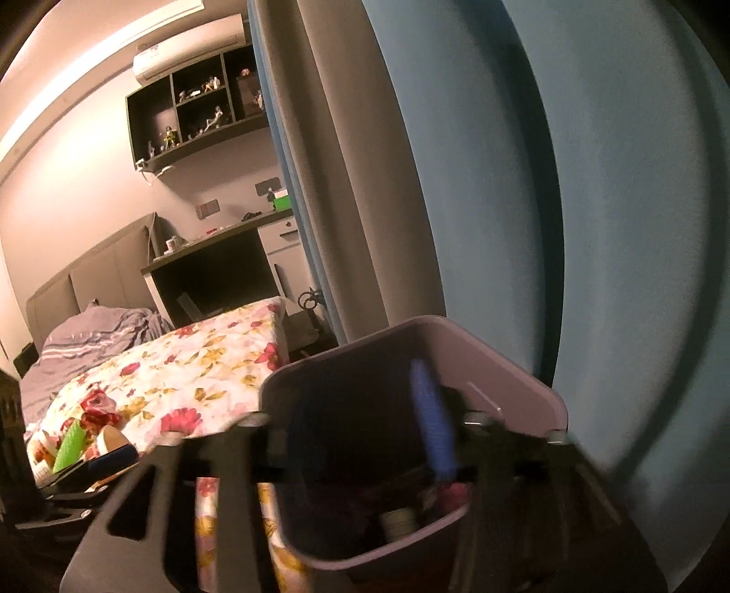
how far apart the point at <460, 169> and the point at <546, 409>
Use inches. 8.3 in
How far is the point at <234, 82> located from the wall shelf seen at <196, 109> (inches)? 11.8 in
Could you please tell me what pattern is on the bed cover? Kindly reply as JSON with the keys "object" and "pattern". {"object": "bed cover", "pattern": "floral"}
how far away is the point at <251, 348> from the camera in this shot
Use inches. 17.9 in
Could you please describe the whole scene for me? The photo shows a bedroom seen from a camera mounted near a gripper, with dark, blurry gripper parts along the bottom edge. An open container stands in front of long curtains, next to a bed. Further back are a desk, a wall-mounted unit displaying figurines and an air conditioner near the ceiling.
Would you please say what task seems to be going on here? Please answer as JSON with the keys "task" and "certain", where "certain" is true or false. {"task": "possibly placing items into or taking items out of an open container with a gripper", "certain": false}
